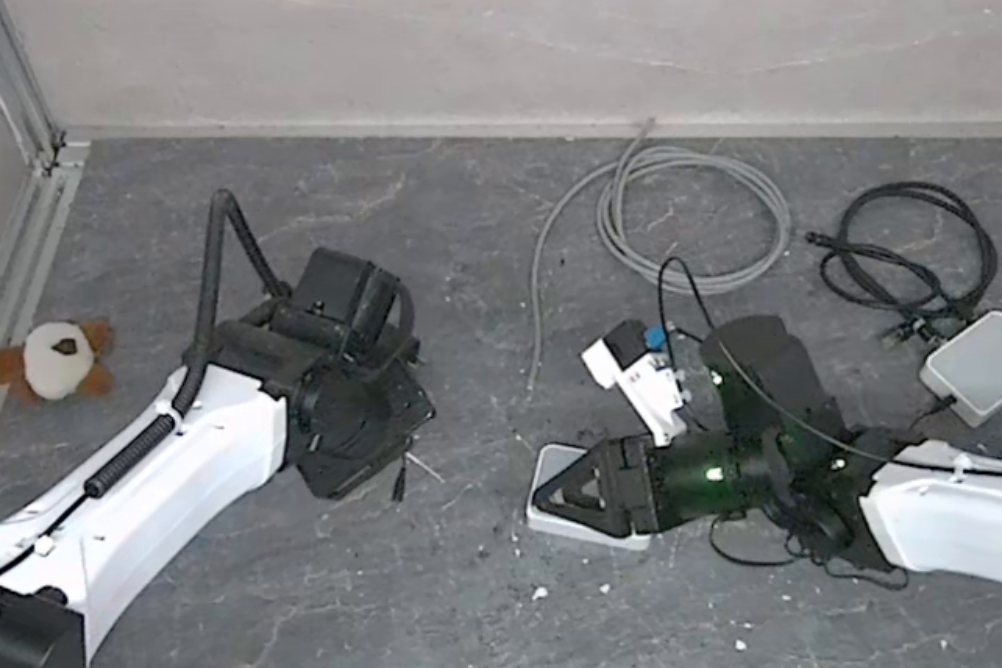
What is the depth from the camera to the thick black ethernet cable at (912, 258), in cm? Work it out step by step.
Edge pixels: (853, 199), (972, 318)
Actual size ≈ 17.0 cm
Size in the image = √((972 − 853)² + (318 − 199)²) = 168 px
Focal length ≈ 1140 px
Distance from the camera = focal length × actual size ÷ size in the image = 1140 × 17.0 ÷ 168 = 115.4 cm
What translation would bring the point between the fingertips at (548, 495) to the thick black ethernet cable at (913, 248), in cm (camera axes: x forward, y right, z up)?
28.5, 36.7, 17.9
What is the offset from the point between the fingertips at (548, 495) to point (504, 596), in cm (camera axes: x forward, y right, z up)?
6.1, -3.4, -9.5
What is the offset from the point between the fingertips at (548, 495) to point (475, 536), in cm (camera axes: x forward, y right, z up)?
9.2, -5.9, -5.5
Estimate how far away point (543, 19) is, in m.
1.159
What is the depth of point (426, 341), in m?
1.063
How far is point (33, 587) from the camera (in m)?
0.459
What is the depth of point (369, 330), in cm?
72.6
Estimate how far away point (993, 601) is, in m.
0.907
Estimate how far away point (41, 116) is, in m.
1.234
